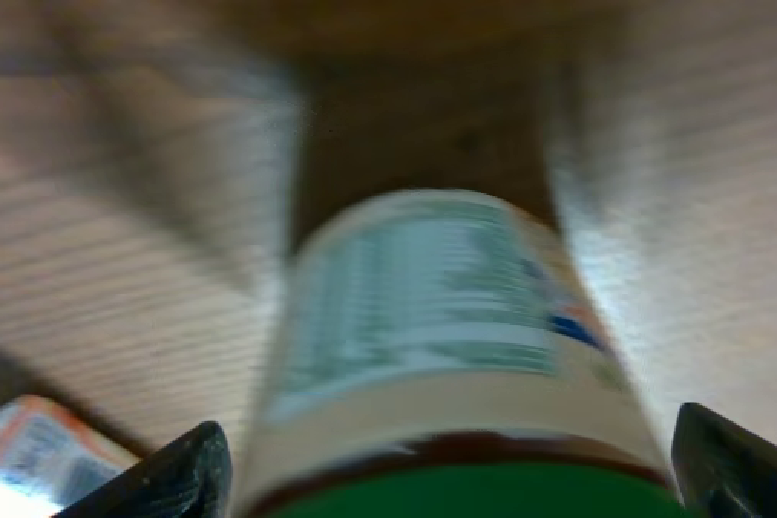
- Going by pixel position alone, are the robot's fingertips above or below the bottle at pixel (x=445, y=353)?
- Below
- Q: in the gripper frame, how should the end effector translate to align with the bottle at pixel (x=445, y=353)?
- 1 mm to the right, 34 mm up
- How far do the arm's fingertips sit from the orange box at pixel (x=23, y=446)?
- Approximately 101 mm
